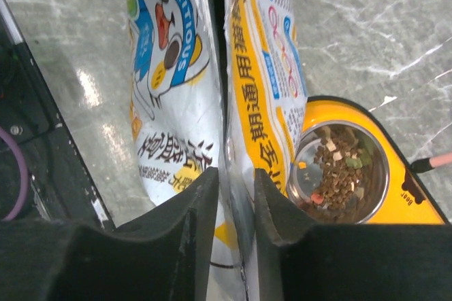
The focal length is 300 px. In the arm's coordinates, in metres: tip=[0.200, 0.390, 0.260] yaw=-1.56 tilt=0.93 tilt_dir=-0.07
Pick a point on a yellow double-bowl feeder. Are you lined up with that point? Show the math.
Yellow double-bowl feeder: pixel (405, 202)
Spot straight below the gripper: (234, 173)
Error right in the picture ≈ 0.235 m
Error up in the picture ≈ -0.055 m
Picture right, in the arm's axes = (cos(yaw), sin(yaw)) = (cos(-1.56), sin(-1.56)) = (0.011, -1.000)
Picture up, in the arm's axes = (-sin(yaw), cos(yaw)) = (1.000, 0.011)
Move = error right · picture right + error up · picture up = 0.235 · (0.011, -1.000) + (-0.055) · (1.000, 0.011) = (-0.052, -0.236) m
Goal = tip + move = (0.200, 0.390) + (-0.052, -0.236) = (0.148, 0.154) m
Distance to move = √((-0.052)² + (-0.236)²) = 0.242 m
Lined up (within 0.02 m)? 0.242 ≥ 0.02, so no
